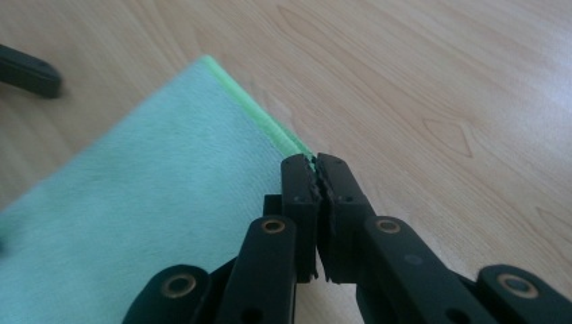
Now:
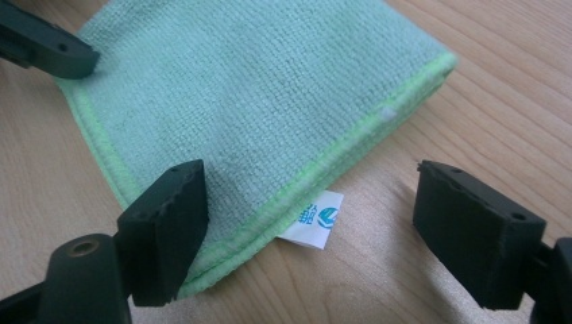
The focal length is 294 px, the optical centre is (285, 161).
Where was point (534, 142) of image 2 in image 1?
out of view
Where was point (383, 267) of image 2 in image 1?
out of view
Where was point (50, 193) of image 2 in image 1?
out of view
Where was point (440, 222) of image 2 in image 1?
on the gripper
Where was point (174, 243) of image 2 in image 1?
on the gripper
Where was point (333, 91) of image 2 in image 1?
moved
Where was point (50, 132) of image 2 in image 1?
out of view
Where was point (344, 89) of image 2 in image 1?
moved
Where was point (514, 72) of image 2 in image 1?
out of view
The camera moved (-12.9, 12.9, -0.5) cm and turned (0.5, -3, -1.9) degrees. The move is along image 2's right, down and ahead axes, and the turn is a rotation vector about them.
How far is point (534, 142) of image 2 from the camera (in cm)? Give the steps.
In image 1: out of view, so can't triangulate
Estimated depth: about 11.2 cm
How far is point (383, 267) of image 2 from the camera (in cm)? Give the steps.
In image 1: out of view, so can't triangulate
Estimated depth: about 9.8 cm
